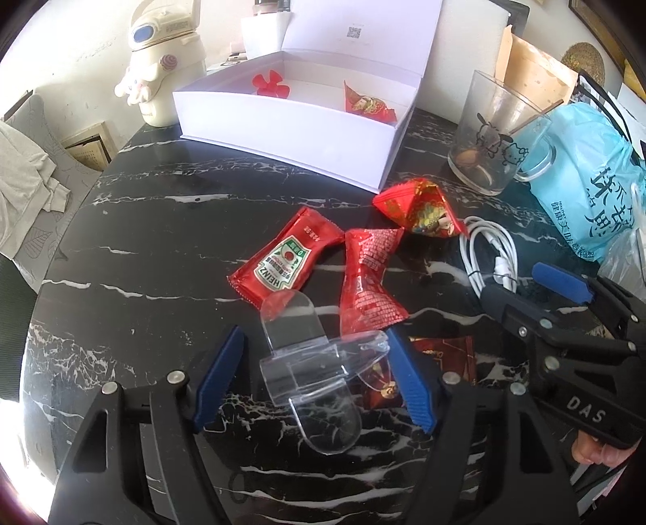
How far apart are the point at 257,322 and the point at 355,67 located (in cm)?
35.9

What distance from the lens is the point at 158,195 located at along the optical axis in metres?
0.18

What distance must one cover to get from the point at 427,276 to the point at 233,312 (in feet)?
0.40

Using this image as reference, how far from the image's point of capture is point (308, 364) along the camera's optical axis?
98mm

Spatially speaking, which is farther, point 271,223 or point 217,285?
point 271,223

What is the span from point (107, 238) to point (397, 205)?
0.733 feet

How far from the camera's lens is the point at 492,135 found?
5.88 inches

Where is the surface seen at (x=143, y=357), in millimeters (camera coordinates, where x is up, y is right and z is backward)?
(-56, -98, -109)

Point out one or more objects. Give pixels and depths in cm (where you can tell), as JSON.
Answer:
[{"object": "cream bottle", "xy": [162, 65]}, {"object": "black marble table", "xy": [162, 250], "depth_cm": 14.8}, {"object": "Heinz ketchup packet", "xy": [285, 259], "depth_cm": 14.1}, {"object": "clear plastic clip", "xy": [311, 364]}, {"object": "red pyramid candy", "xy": [419, 208], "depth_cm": 14.6}, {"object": "flat red wrapper", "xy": [439, 351], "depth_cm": 11.2}]

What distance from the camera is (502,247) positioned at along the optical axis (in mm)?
159

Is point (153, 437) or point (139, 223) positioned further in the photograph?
point (139, 223)

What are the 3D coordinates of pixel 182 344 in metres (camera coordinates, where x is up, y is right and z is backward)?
(-0.047, -0.073, -0.117)

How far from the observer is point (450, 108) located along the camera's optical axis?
280 millimetres

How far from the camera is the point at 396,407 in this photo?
0.11 m

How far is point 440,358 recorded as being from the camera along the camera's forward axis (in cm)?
10.9

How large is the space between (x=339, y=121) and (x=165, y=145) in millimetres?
202

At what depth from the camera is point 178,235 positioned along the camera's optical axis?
156mm
